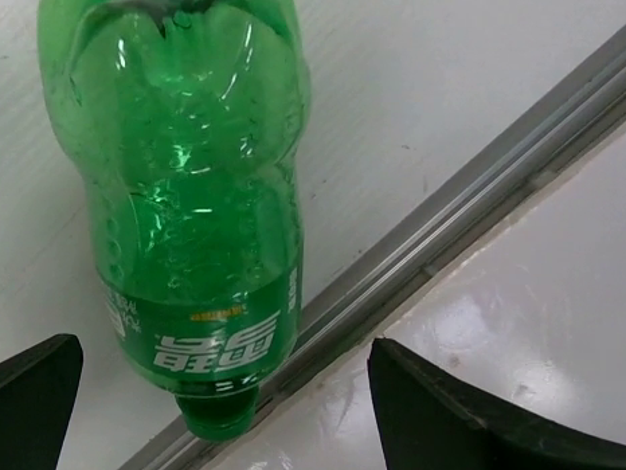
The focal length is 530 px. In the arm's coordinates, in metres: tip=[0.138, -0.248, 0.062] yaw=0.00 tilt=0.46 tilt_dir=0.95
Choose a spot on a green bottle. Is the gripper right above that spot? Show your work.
Green bottle: pixel (175, 77)
Where the gripper would land: (222, 349)
Offset right in the picture ≈ -0.010 m
Offset up in the picture ≈ 0.074 m
Picture right, in the arm's axes = (cos(yaw), sin(yaw)) = (cos(0.00), sin(0.00)) = (1.000, 0.000)
Picture up, in the arm's axes = (-sin(yaw), cos(yaw)) = (0.000, 1.000)
Move = offset right · picture right + offset up · picture up = -0.010 · (1.000, 0.000) + 0.074 · (0.000, 1.000) = (-0.010, 0.074) m
Goal = tip + move = (0.138, -0.248) + (-0.010, 0.074) = (0.128, -0.174) m
Distance to move = √((-0.010)² + 0.074²) = 0.075 m
Lined up (within 0.02 m)? 0.075 ≥ 0.02, so no
